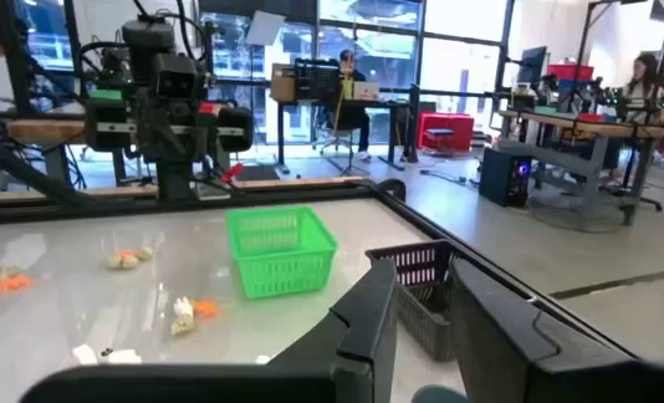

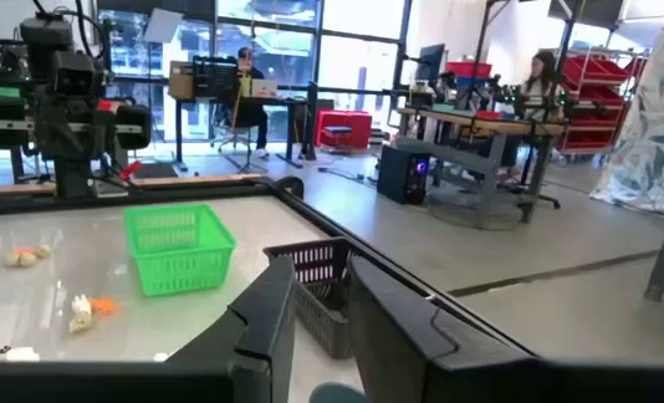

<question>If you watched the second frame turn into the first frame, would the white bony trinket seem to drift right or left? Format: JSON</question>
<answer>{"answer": "right"}</answer>
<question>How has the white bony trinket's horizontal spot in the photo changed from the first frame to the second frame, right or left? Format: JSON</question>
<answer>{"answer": "left"}</answer>
